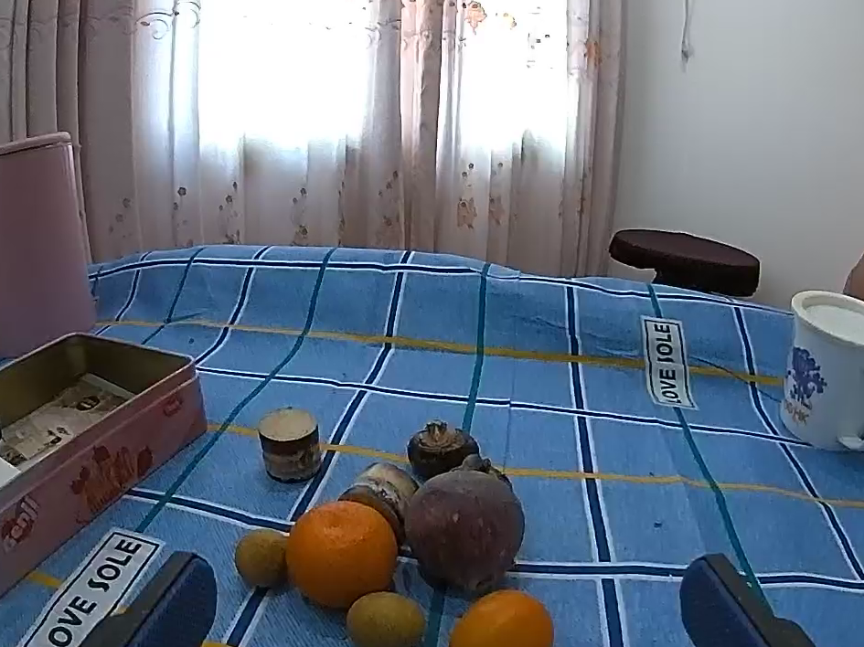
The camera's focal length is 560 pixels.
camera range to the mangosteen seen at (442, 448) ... 31 centimeters
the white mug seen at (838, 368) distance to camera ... 32 centimeters
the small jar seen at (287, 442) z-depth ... 29 centimeters
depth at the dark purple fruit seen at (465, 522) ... 22 centimeters
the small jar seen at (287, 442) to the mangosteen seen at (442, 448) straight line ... 8 centimeters
